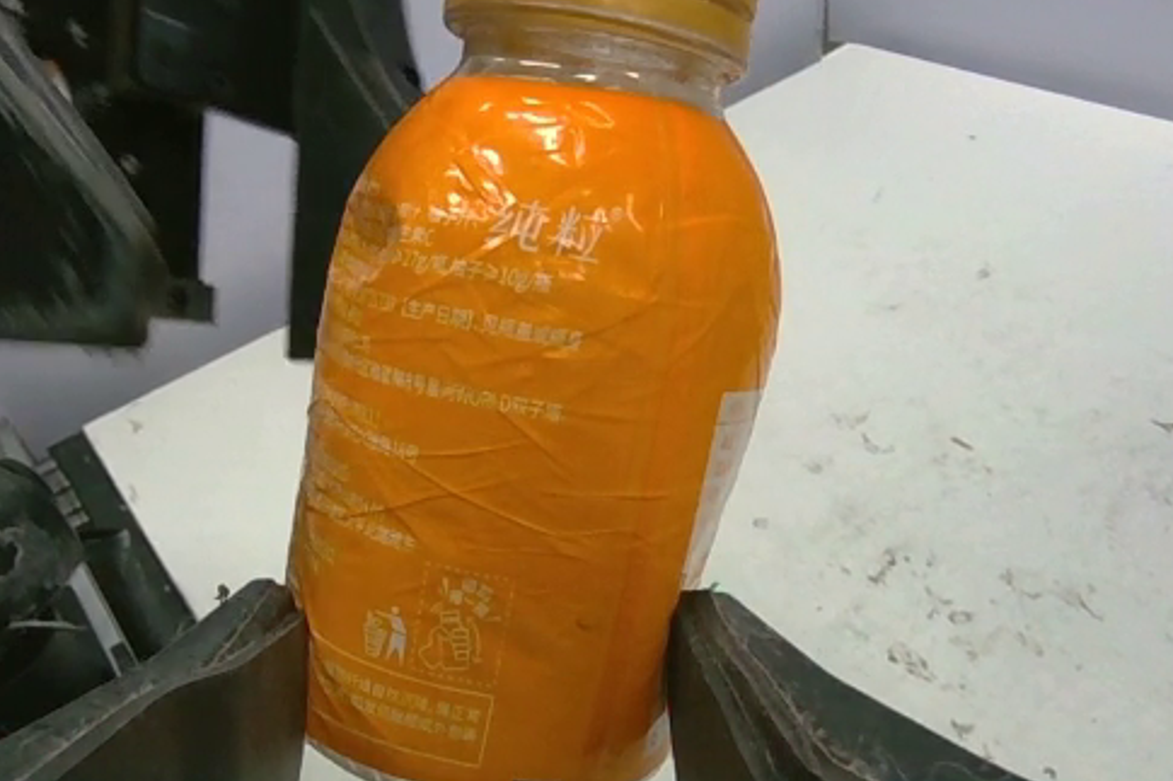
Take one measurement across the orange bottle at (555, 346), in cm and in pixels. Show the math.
Physical size ≈ 5.5 cm
Opposite edges: (324, 308), (763, 381)
Apparent size = √((763 − 324)² + (381 − 308)²) = 445 px
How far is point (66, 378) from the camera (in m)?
0.70
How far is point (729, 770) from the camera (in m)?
0.11
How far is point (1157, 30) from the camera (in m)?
0.69
